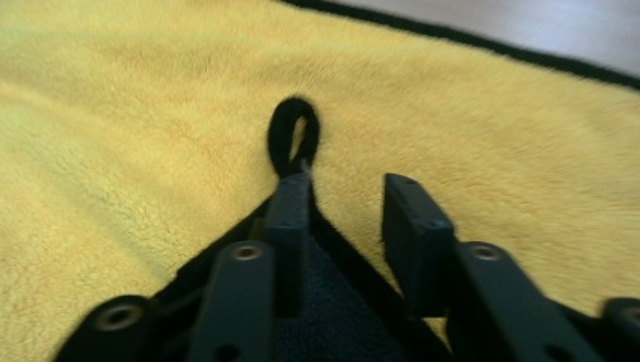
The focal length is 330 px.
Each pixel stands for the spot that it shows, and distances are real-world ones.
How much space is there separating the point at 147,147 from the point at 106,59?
0.197ft

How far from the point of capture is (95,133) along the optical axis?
146 millimetres

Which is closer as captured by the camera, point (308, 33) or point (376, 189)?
point (376, 189)

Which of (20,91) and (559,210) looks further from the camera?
(20,91)

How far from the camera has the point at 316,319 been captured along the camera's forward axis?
0.090 meters

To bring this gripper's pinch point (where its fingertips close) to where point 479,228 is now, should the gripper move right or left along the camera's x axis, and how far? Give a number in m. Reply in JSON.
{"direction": "right", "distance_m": 0.040}

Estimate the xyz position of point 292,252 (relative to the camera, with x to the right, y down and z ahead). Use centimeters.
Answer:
(-0.6, 1.6, 7.4)

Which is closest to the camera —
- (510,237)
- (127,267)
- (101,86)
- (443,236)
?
(443,236)

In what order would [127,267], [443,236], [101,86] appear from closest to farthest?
[443,236] < [127,267] < [101,86]

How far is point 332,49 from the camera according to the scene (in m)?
0.162

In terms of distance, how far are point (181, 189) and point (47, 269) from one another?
2.21 inches

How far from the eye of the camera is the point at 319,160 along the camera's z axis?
0.403 ft

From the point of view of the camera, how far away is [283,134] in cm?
12.5

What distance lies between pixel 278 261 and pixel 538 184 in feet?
0.361

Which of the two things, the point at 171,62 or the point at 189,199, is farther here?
the point at 171,62

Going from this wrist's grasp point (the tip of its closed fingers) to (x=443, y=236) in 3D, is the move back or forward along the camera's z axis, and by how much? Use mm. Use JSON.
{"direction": "back", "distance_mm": 41}

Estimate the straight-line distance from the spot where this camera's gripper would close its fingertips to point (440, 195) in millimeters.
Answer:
31

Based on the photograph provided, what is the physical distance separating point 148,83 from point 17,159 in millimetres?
64

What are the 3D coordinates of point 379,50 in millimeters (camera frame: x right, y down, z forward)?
(30, -64, 162)

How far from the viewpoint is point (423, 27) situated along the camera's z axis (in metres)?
0.172

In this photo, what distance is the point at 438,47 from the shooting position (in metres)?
0.164

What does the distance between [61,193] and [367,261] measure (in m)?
0.127

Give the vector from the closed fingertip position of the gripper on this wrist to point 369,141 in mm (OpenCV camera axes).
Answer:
(10, -22, 14)

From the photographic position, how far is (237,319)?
0.052 metres

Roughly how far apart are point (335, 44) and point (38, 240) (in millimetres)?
154

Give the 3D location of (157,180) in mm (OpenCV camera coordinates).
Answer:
(-66, 0, 134)

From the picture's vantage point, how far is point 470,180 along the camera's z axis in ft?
0.378
